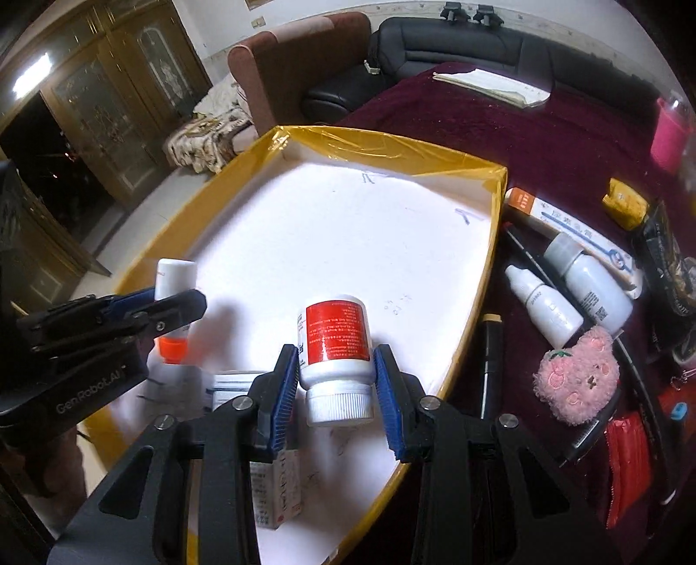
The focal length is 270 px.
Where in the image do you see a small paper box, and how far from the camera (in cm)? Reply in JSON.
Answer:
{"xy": [279, 487], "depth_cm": 8.9}

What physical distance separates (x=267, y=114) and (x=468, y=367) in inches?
50.10

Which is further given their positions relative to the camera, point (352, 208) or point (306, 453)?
point (352, 208)

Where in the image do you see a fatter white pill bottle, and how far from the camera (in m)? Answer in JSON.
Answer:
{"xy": [335, 344], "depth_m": 0.100}

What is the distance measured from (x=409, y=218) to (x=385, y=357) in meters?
0.112

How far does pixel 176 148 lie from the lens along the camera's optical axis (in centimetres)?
163.0

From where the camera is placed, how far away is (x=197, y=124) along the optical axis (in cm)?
164.6

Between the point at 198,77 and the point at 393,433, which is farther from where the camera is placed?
the point at 198,77

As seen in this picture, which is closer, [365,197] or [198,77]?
[365,197]

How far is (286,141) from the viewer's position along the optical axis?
0.740 feet

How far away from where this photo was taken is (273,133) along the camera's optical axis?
0.729 feet

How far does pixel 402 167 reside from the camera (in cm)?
19.4

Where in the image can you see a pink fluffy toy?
[577, 381]

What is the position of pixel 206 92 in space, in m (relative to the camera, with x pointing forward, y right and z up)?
(1.957, -1.314, 1.962)

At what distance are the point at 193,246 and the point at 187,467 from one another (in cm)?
18.6

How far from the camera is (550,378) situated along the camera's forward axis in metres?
0.099

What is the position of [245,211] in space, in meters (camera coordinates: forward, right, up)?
(0.220, -0.079, 0.065)

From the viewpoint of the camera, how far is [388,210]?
18.7cm

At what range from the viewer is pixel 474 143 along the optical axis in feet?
0.764

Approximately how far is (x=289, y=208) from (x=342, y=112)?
105.1 cm
